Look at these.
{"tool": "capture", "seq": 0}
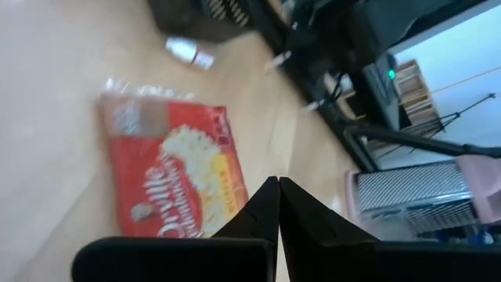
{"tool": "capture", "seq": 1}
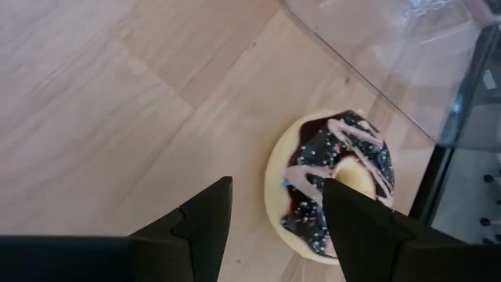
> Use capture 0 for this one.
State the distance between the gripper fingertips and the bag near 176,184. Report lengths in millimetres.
About 110 mm
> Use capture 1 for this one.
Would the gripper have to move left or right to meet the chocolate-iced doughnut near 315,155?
Right
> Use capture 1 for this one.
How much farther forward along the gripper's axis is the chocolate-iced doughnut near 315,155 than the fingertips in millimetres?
About 30 mm
